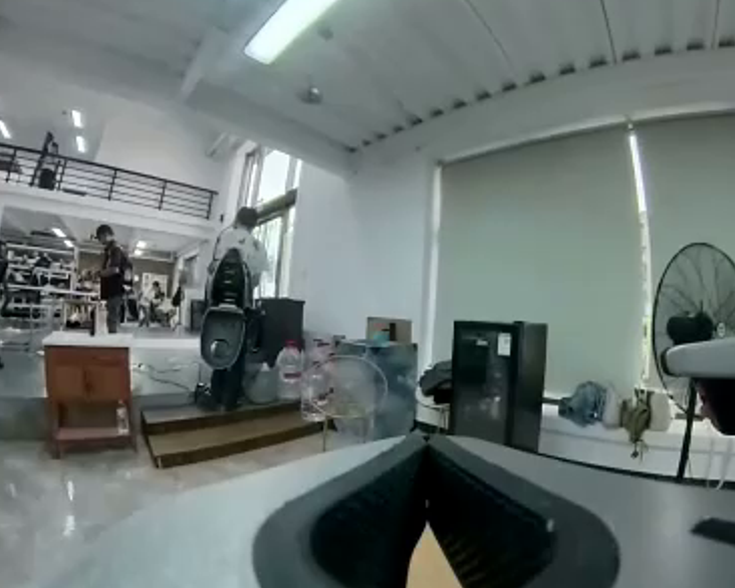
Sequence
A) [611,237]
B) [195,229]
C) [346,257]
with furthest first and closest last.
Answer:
[195,229] > [346,257] > [611,237]

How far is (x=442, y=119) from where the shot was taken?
2551mm

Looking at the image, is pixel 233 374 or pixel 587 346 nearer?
pixel 587 346

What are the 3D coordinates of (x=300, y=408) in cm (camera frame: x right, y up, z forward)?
(-64.8, -107.0, 277.6)

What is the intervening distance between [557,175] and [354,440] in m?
2.761

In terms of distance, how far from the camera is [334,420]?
105.84 inches

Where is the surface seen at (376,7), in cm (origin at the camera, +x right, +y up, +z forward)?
(-1.8, 176.4, 144.4)

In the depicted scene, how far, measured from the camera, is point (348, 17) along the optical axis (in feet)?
5.062

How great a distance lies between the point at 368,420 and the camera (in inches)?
91.17

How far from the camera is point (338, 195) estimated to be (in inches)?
148.51

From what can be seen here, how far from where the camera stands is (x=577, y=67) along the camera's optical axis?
5.140ft

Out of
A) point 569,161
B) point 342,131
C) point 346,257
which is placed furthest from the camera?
point 346,257

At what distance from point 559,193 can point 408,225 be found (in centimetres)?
141.1

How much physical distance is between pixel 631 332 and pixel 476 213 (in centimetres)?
162.3

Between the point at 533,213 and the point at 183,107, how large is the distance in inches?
122.37

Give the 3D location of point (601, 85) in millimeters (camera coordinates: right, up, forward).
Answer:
(1643, 1553, 1520)

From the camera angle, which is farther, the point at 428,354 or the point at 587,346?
the point at 428,354

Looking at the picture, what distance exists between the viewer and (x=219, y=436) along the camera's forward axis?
2.101m

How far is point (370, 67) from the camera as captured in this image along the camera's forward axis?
201.9 centimetres

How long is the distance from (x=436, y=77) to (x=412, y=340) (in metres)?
2.270

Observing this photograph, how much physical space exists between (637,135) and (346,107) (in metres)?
2.516

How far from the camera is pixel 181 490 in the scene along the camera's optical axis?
4.947 ft

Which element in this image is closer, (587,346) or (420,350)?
(587,346)
